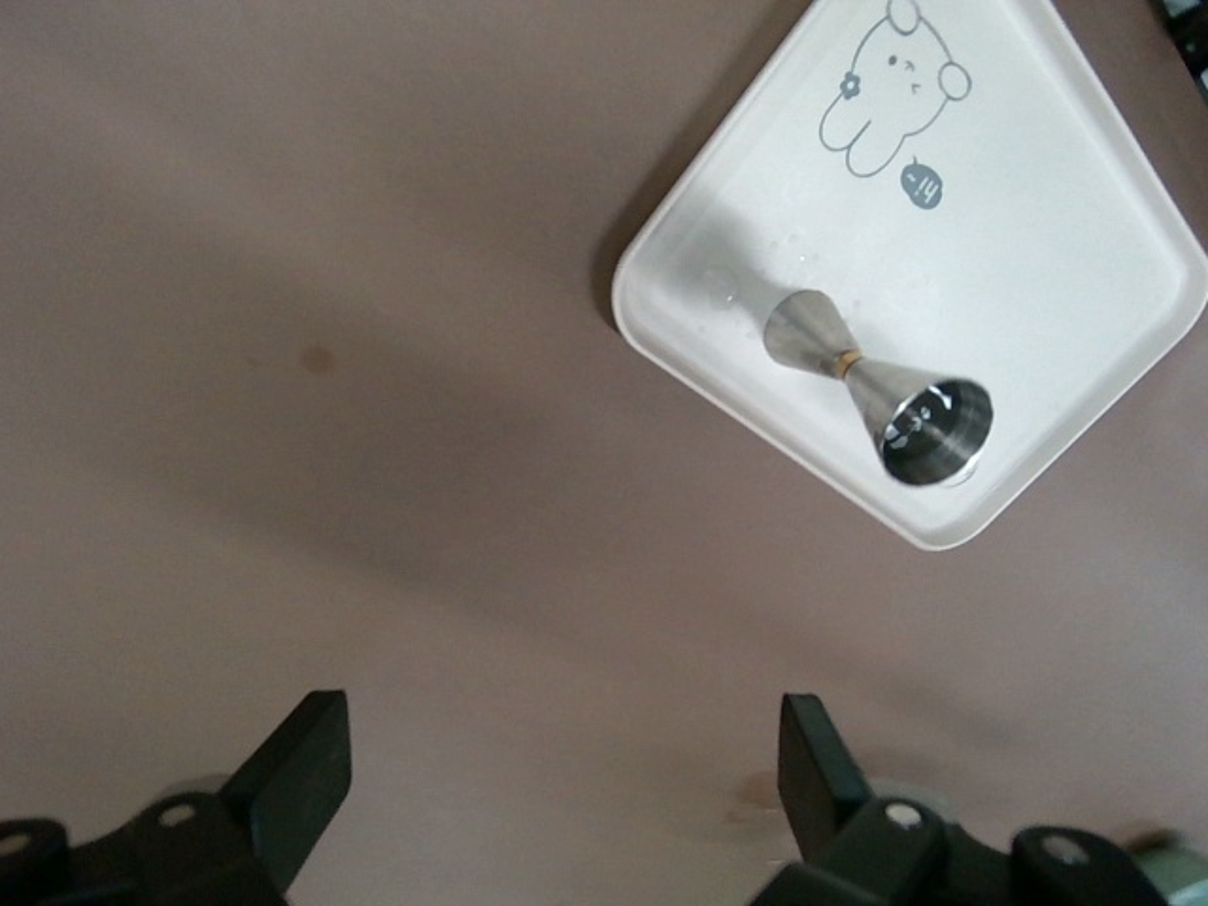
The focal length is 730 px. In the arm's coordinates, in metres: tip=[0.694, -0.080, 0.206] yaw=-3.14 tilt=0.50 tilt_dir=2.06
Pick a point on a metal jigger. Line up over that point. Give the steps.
Metal jigger: pixel (929, 419)
Spot straight below the gripper: (472, 377)
Error right in the picture ≈ 0.160 m
Error up in the picture ≈ 0.011 m (measured parallel to the ground, though from here the point appears below the landing spot)
Picture right, in the arm's axes = (cos(yaw), sin(yaw)) = (cos(-3.14), sin(-3.14)) = (-1.000, -0.002)
Picture up, in the arm's axes = (-sin(yaw), cos(yaw)) = (0.002, -1.000)
Move = error right × picture right + error up × picture up = 0.160 × (-1.000, -0.002) + 0.011 × (0.002, -1.000) = (-0.160, -0.011) m
Goal = tip + move = (0.694, -0.080) + (-0.160, -0.011) = (0.534, -0.091) m
Distance to move = √((-0.160)² + (-0.011)²) = 0.160 m
Lined up to begin with (within 0.02 m)? 0.160 ≥ 0.02, so no
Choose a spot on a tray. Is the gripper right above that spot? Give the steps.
Tray: pixel (929, 161)
Spot straight below the gripper: (472, 377)
Error right in the picture ≈ 0.219 m
Error up in the picture ≈ 0.085 m
Picture right, in the arm's axes = (cos(yaw), sin(yaw)) = (cos(-3.14), sin(-3.14)) = (-1.000, -0.002)
Picture up, in the arm's axes = (-sin(yaw), cos(yaw)) = (0.002, -1.000)
Move = error right × picture right + error up × picture up = 0.219 × (-1.000, -0.002) + 0.085 × (0.002, -1.000) = (-0.219, -0.085) m
Goal = tip + move = (0.694, -0.080) + (-0.219, -0.085) = (0.475, -0.165) m
Distance to move = √((-0.219)² + (-0.085)²) = 0.235 m
Lined up (within 0.02 m)? 0.235 ≥ 0.02, so no
